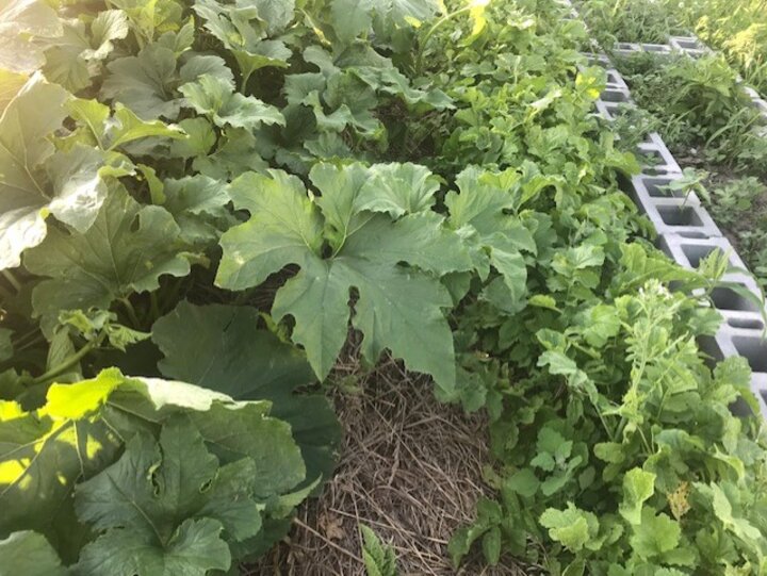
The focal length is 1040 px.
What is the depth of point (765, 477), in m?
1.865
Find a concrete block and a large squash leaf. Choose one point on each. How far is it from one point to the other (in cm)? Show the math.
Concrete block: at (730, 280), depth: about 250.4 cm
Large squash leaf: at (351, 262), depth: about 190.5 cm
Offset in the image plane: about 89.4 cm
Depth offset = 250.4 - 190.5 = 59.9 cm
Distance = sqrt(offset in the image plane^2 + depth offset^2) = sqrt(89.4^2 + 59.9^2) = 107.6 cm
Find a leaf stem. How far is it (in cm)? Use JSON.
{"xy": [69, 361], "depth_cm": 179.4}
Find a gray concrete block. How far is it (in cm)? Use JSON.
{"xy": [672, 212], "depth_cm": 274.7}
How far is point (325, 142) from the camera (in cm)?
223.6
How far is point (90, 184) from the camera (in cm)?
174.8
